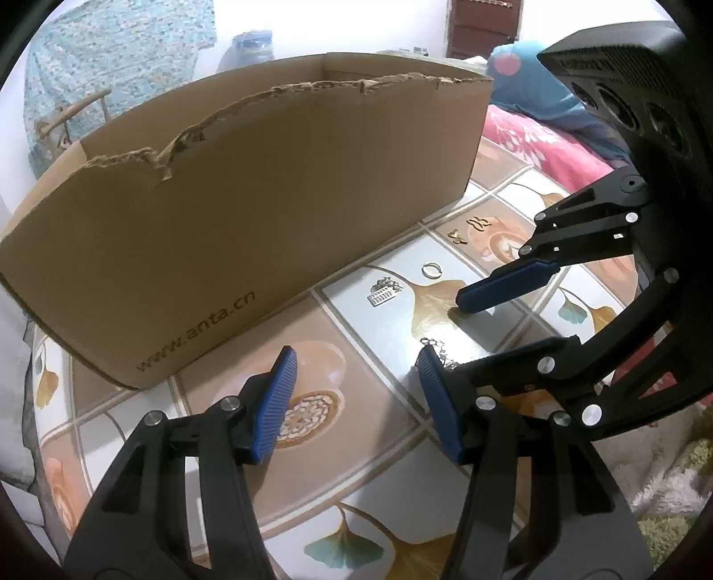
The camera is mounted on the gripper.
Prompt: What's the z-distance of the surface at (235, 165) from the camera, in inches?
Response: 3.2 inches

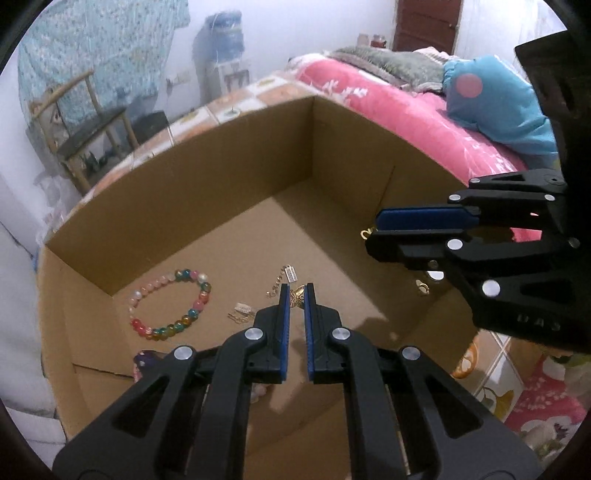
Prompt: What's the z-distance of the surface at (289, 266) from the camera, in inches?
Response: 8.4 inches

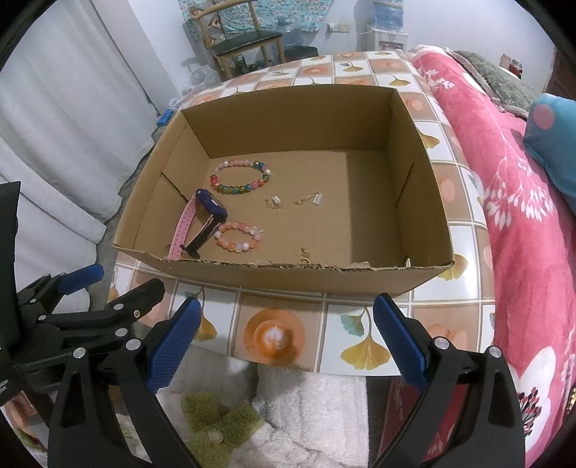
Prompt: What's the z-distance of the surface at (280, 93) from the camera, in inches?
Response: 9.4 inches

